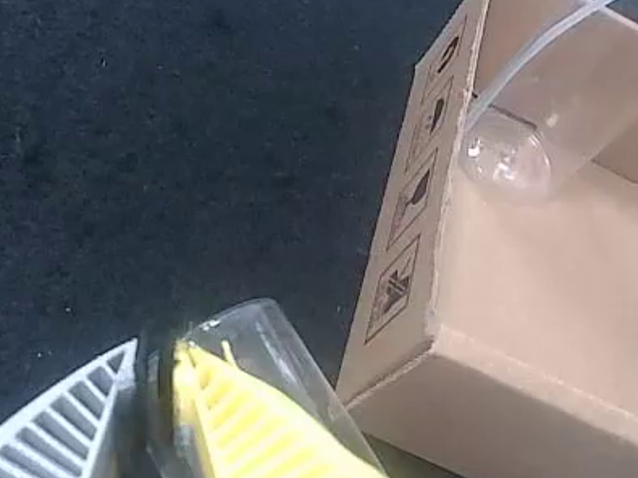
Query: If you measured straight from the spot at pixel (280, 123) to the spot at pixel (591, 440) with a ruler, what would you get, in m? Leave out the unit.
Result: 0.142
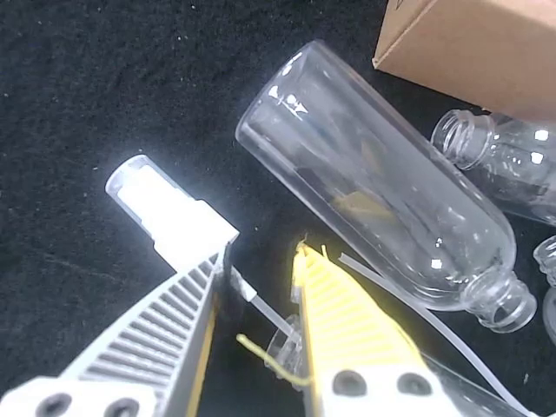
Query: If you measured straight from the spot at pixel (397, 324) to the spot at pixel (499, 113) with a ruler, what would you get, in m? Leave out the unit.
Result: 0.091
